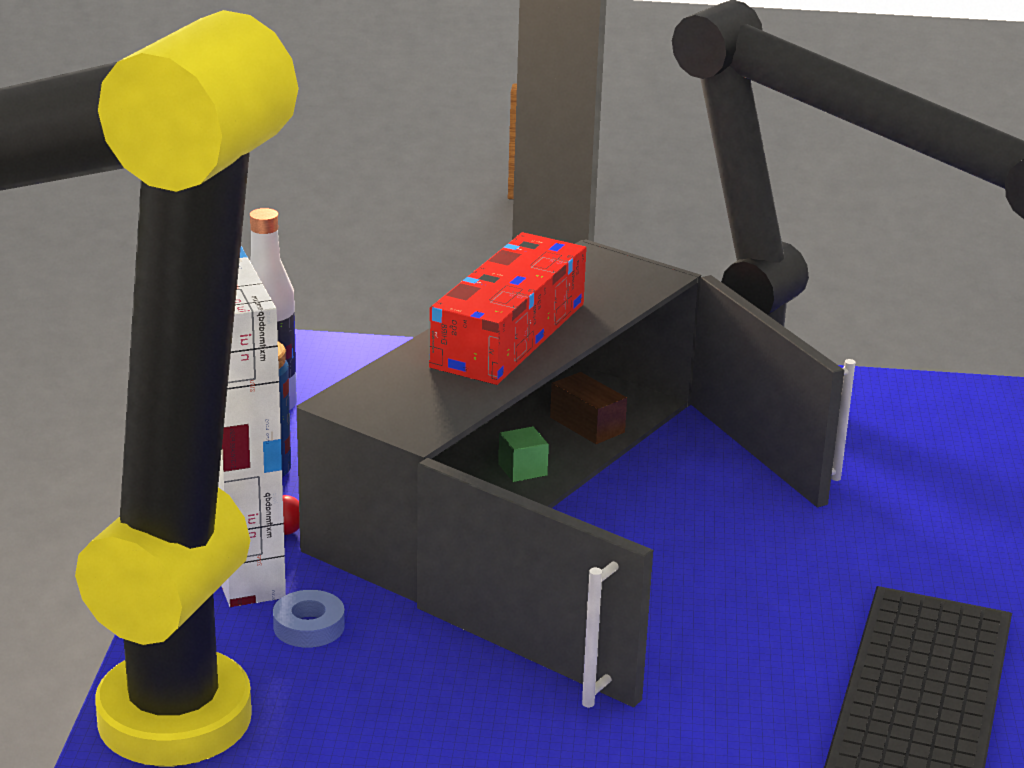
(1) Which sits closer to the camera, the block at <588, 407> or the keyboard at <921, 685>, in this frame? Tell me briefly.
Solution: The keyboard, I think.
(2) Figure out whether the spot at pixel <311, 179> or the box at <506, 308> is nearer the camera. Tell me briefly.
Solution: The nearer one is the box at <506, 308>.
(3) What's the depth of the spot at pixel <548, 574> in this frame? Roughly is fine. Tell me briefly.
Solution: About 1.7 meters.
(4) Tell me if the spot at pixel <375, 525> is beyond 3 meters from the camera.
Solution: No.
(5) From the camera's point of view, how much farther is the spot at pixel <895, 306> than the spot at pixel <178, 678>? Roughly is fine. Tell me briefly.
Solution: The spot at pixel <895, 306> is 2.8 meters farther back.
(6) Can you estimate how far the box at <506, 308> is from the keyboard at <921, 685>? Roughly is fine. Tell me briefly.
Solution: About 0.5 meters apart.
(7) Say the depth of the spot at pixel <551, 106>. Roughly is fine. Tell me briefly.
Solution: That's 3.6 meters.
